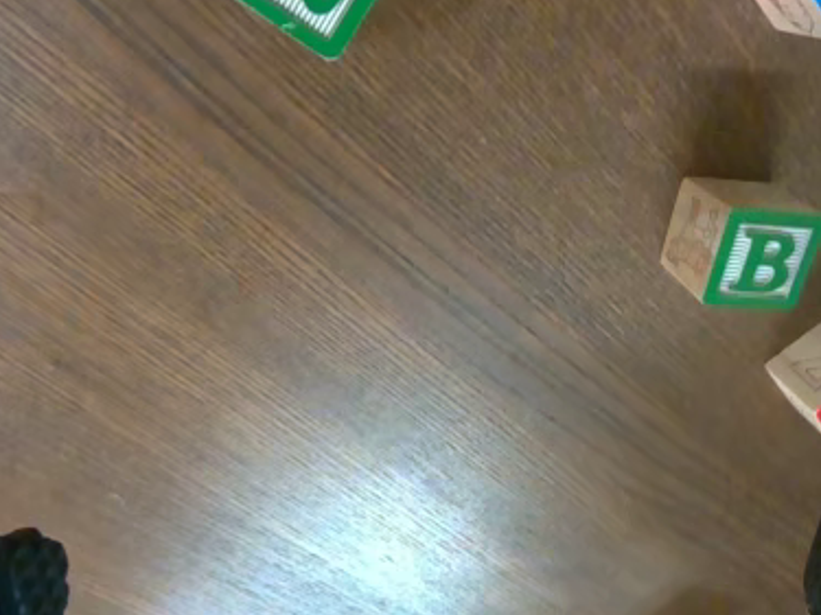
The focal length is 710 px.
you're the gripper. is the green-edged cube at <743, 233> less than 4 inches from your fingertips? -> No
